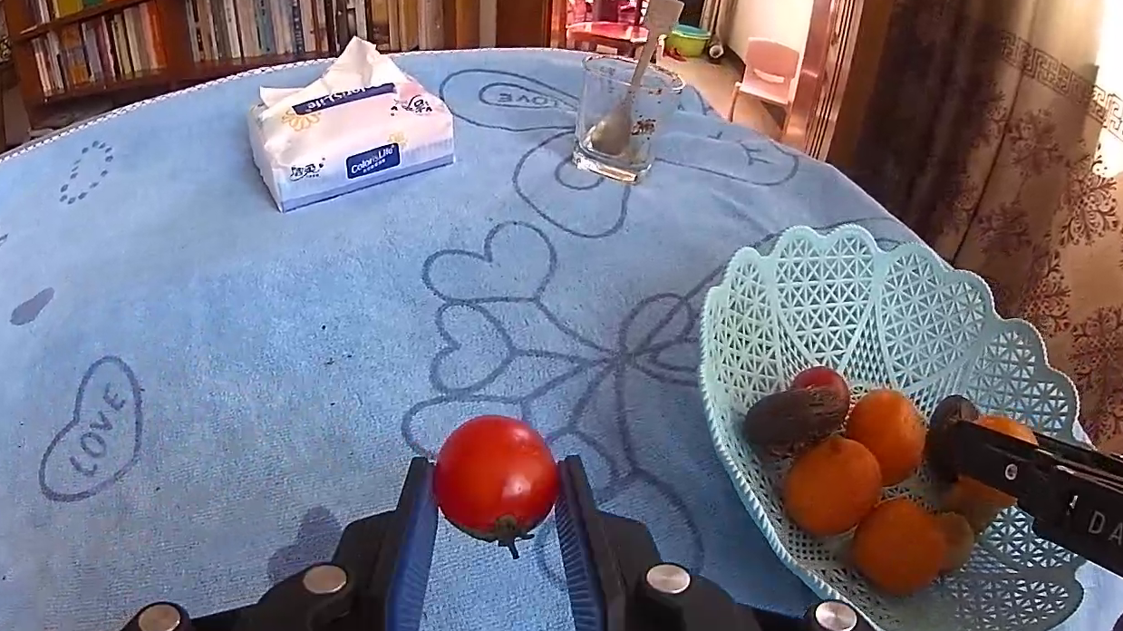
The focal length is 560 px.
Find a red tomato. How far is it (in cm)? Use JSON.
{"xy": [495, 479], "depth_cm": 10.8}
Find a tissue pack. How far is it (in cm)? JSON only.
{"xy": [350, 141], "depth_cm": 32.4}
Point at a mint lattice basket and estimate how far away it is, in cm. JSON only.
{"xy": [847, 296], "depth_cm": 24.2}
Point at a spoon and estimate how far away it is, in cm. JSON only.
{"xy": [622, 123], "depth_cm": 34.5}
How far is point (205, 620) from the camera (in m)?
0.070
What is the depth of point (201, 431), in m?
0.213
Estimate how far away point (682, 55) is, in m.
3.700
